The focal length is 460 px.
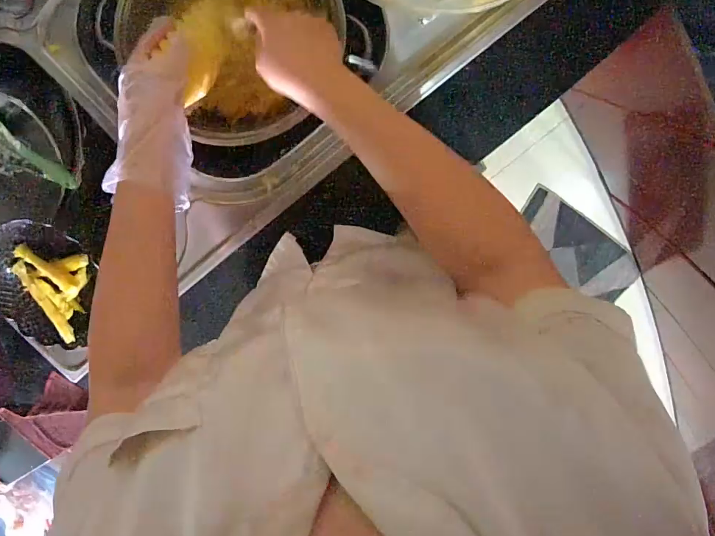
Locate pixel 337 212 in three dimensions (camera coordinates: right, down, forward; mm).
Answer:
(-21, -60, 486)

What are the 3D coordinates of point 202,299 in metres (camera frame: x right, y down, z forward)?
(-0.182, 0.038, 0.516)

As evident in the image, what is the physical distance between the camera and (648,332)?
160.0cm

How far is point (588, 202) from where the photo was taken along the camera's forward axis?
135.0cm

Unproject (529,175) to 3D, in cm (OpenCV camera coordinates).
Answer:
(55.3, -27.7, 134.3)

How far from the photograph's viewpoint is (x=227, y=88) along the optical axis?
21.26 inches

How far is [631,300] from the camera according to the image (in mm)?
1582

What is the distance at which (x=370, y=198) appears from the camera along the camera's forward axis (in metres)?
0.485

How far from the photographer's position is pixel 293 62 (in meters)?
0.372

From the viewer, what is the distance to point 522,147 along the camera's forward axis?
1.300 meters

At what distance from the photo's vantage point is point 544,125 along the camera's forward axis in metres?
1.277

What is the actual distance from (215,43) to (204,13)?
0.139 feet

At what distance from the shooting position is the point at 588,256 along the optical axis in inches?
58.33
